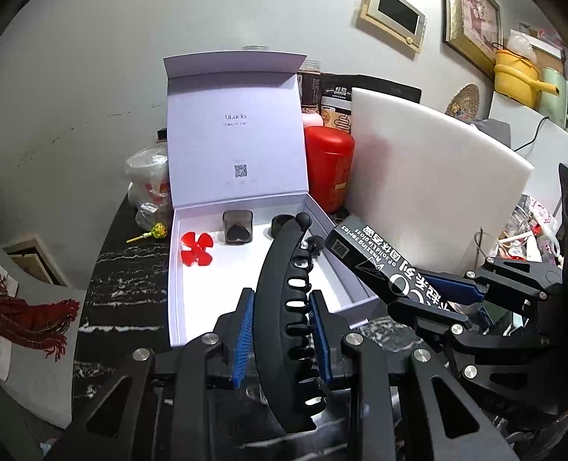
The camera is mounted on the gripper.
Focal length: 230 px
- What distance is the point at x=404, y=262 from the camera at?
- 13.7 cm
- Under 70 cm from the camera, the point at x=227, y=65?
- yes
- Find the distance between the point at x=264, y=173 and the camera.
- 36.0 cm
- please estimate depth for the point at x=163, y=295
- 27.0 cm
